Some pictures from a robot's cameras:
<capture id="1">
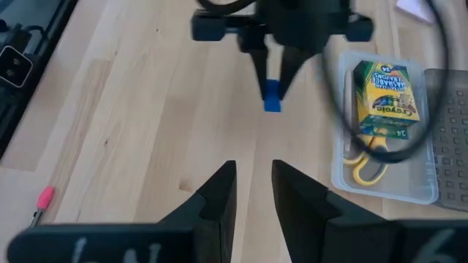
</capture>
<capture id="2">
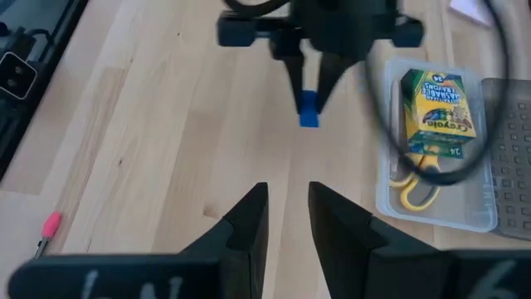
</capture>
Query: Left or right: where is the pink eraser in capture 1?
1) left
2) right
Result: 1
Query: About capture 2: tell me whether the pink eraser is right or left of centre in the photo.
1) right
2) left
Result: 2
